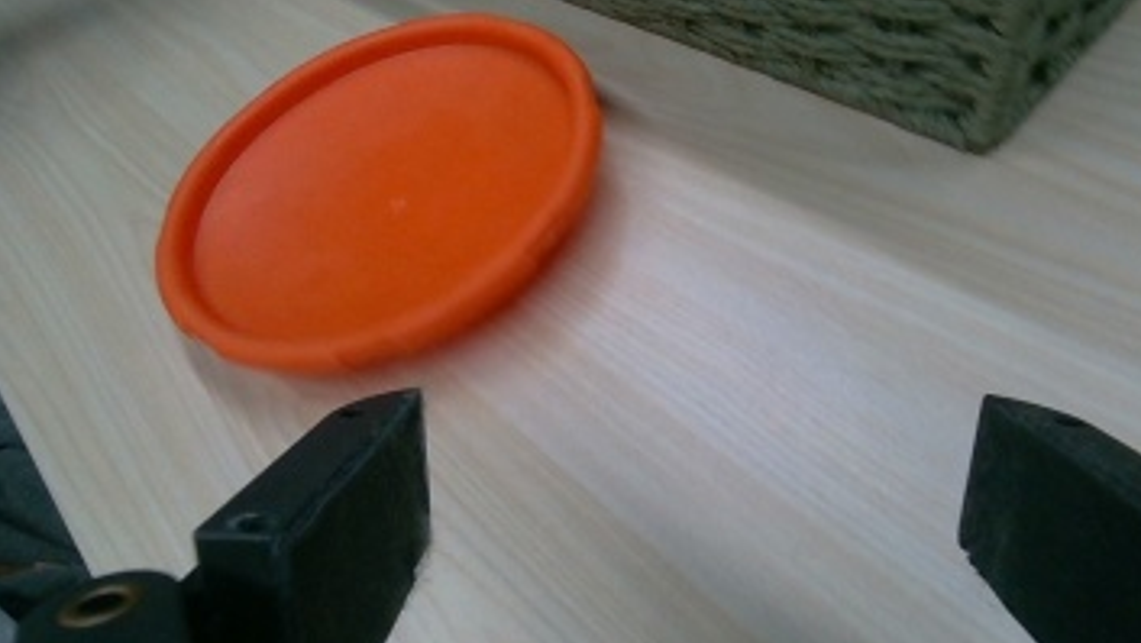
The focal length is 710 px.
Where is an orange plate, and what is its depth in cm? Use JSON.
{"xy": [383, 195], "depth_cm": 23.8}
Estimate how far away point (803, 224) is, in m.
0.198
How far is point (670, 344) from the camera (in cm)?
18.8
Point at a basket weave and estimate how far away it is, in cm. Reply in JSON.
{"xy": [942, 59], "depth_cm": 18.3}
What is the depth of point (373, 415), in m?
0.087
